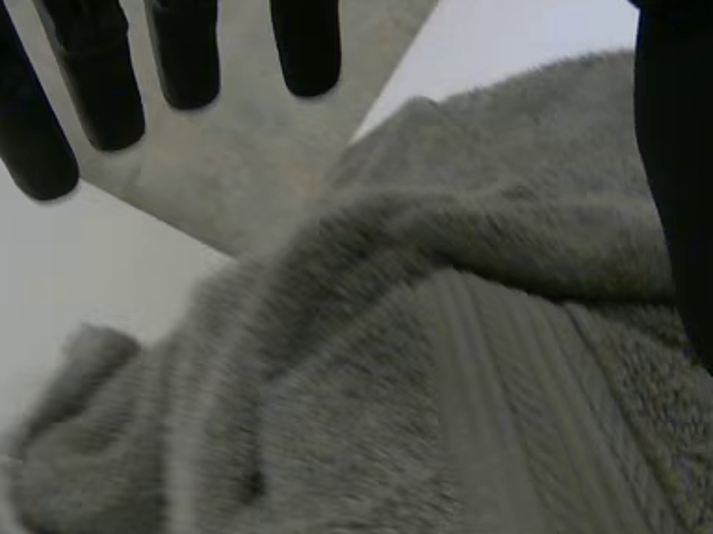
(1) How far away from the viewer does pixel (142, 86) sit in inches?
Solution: 22.0 inches
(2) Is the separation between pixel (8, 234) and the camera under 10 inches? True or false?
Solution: false
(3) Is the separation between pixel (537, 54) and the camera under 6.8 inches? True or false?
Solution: false
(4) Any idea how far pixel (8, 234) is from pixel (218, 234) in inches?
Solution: 7.0 inches
